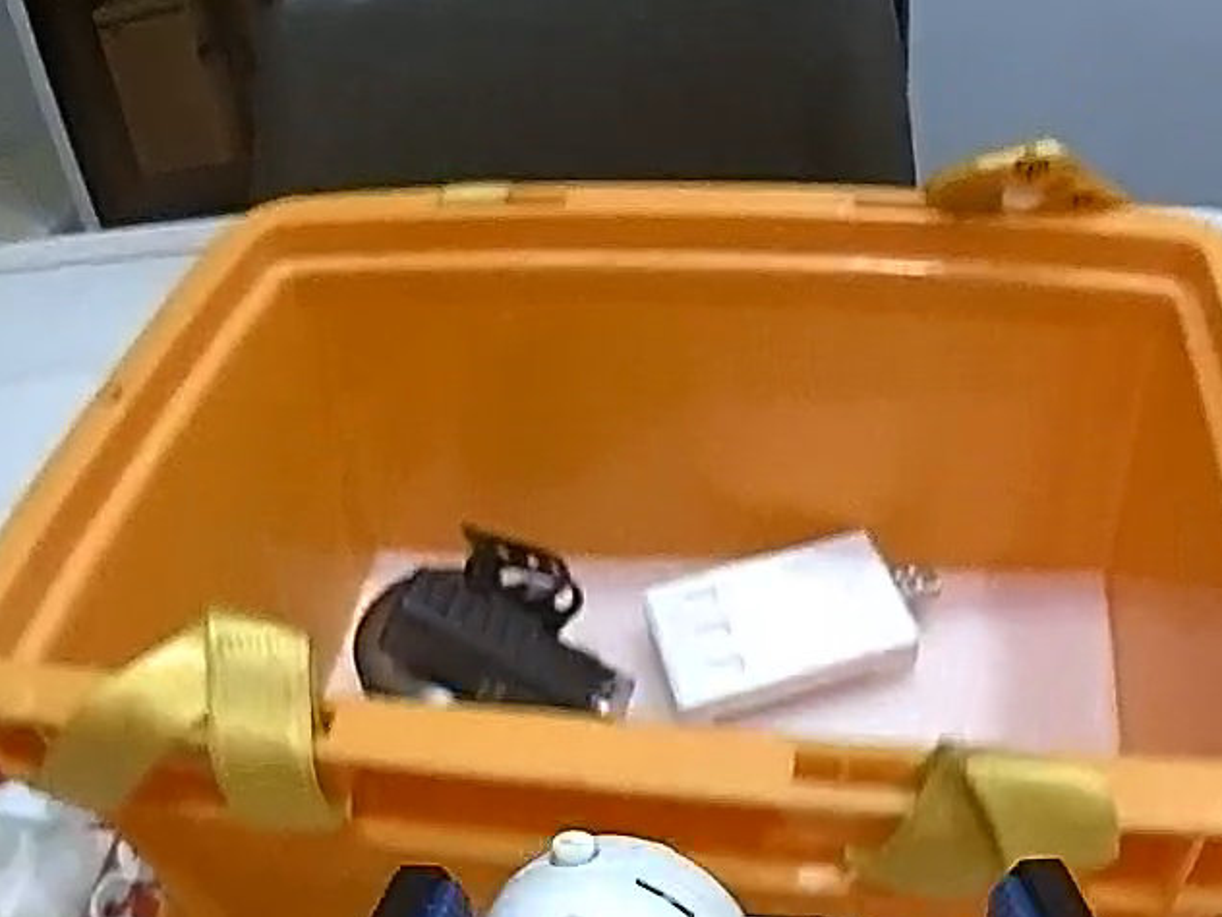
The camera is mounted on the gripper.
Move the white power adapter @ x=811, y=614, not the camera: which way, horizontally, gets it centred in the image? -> left
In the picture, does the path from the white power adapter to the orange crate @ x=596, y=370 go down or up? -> up
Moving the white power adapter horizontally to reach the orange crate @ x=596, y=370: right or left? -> left
